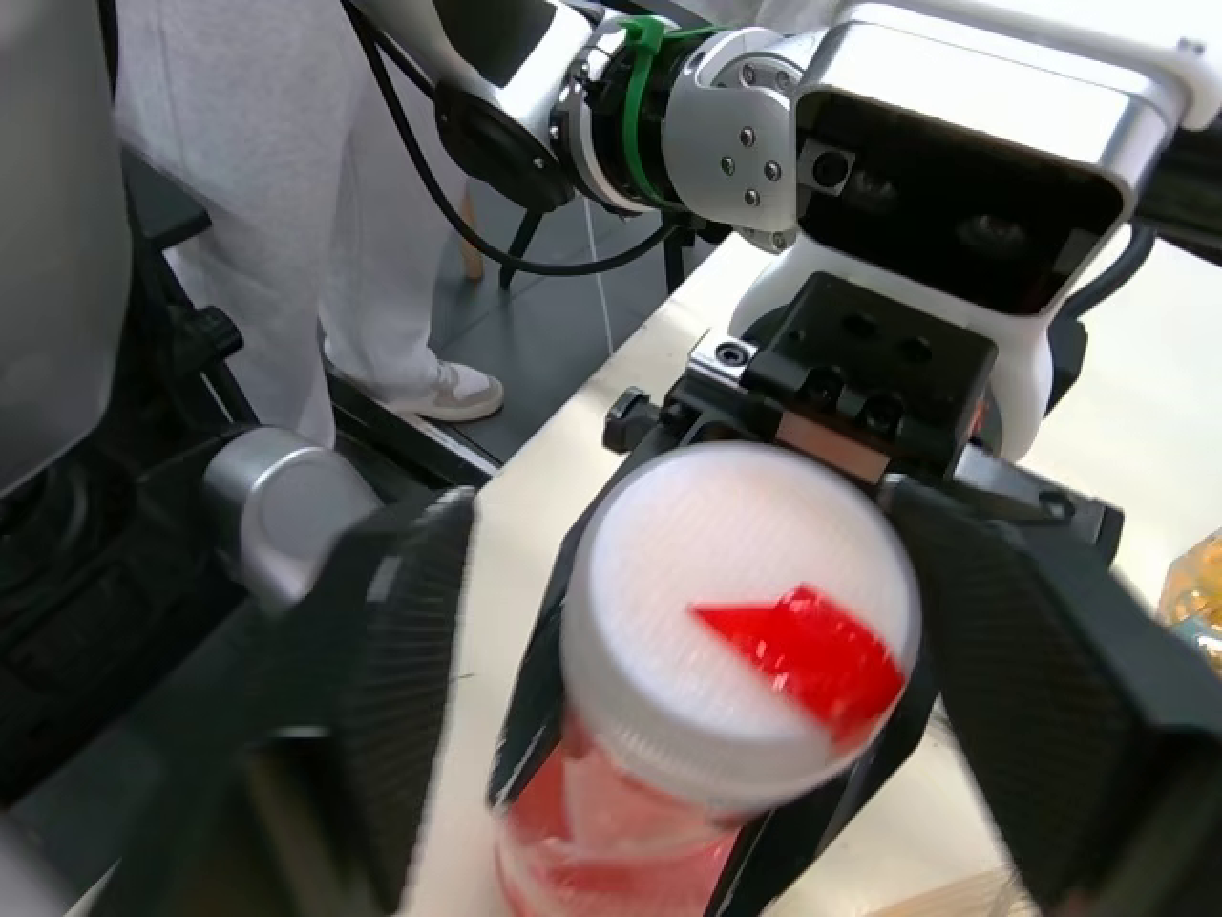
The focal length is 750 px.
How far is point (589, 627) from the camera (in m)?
0.084
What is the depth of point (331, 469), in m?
0.426
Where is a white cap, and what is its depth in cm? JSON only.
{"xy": [722, 524], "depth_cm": 9.2}
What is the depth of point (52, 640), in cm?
36.6
